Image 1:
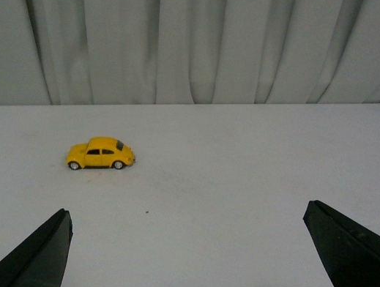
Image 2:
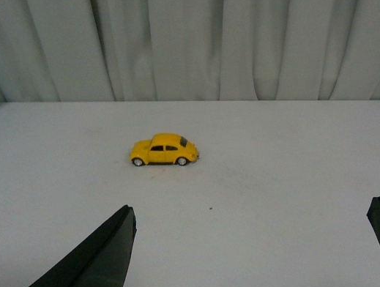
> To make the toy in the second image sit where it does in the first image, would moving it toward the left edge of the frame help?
yes
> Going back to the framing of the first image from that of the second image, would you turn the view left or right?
right
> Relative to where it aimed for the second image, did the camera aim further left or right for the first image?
right
